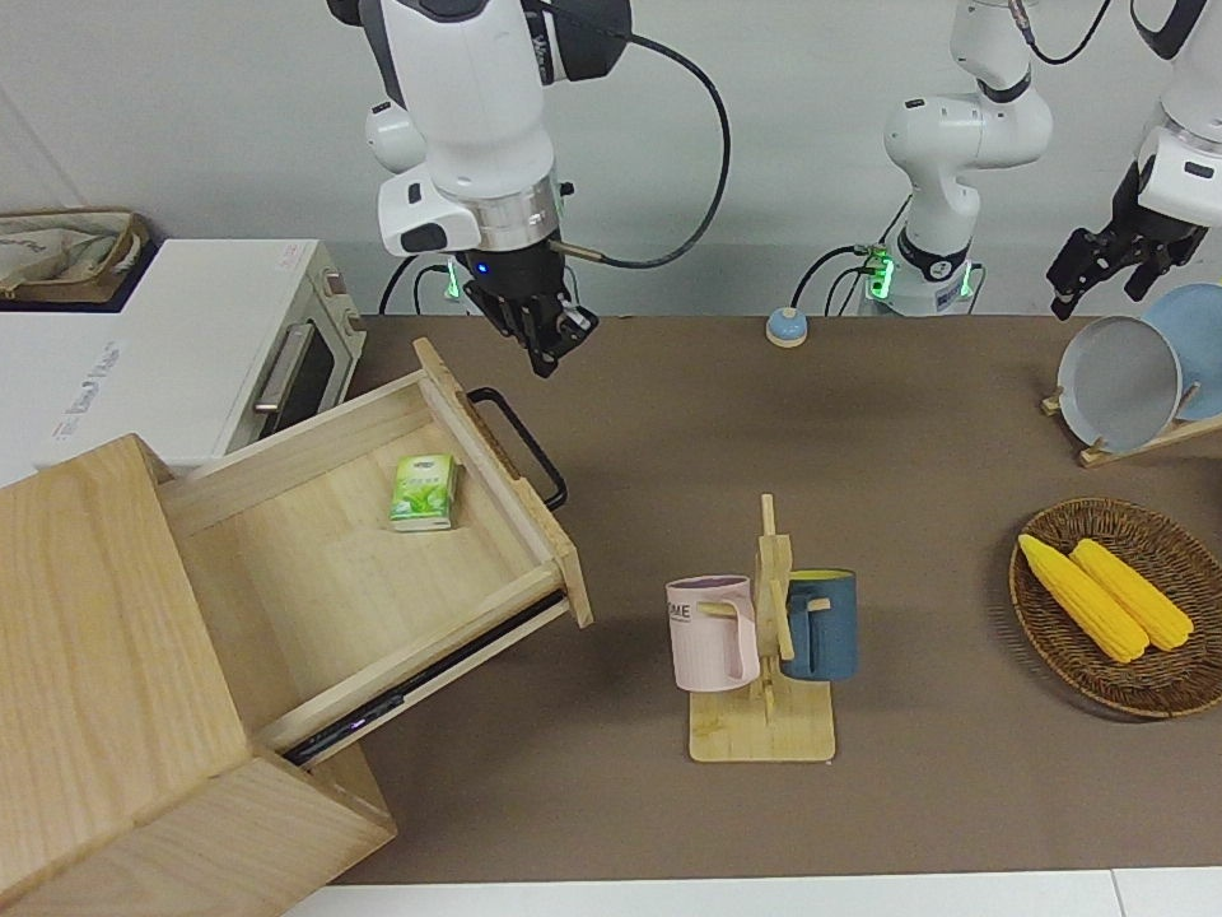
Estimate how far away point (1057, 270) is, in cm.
73.7
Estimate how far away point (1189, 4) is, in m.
0.580
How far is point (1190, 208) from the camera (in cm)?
60.1
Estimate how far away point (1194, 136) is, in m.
0.603
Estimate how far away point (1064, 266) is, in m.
0.728
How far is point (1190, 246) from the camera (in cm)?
75.3
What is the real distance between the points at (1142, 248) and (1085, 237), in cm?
6.8
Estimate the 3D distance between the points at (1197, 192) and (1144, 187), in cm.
3.7
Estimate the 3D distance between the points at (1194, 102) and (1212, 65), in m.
0.030
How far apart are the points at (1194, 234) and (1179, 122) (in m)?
0.168
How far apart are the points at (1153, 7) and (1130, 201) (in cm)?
14.8
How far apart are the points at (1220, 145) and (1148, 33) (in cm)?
11.0
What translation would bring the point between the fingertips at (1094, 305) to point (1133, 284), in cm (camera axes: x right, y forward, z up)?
4.2, 0.2, 2.1
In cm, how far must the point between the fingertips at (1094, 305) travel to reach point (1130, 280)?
4.7
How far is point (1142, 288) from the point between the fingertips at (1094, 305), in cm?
4.9
